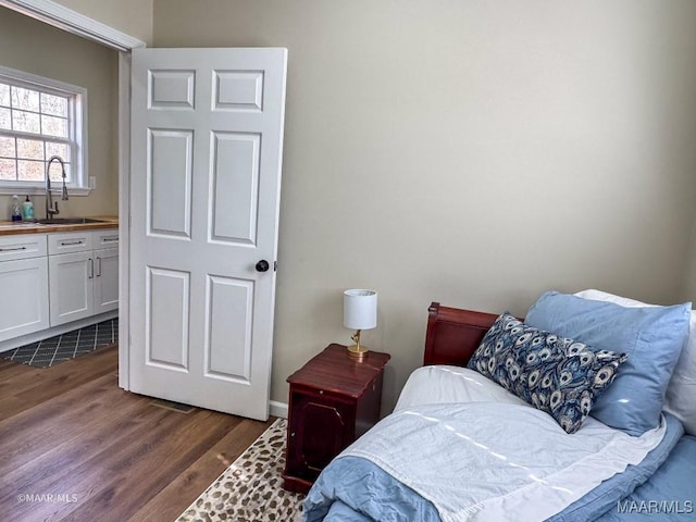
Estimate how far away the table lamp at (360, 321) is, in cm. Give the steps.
Endpoints: (360, 288), (360, 361)
Actual span ≈ 36.1 cm
Apparent span = 361 - 288 = 73 px
Focal length ≈ 460 px
Depth = focal length × actual span / apparent span = 460 × 36.1 / 73 = 227.5 cm
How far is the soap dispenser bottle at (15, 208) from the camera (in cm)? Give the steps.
Endpoints: (14, 194), (16, 221)
Actual span ≈ 22.6 cm
Apparent span = √((16 - 14)² + (221 - 194)²) = 27 px
Depth = focal length × actual span / apparent span = 460 × 22.6 / 27 = 385.0 cm
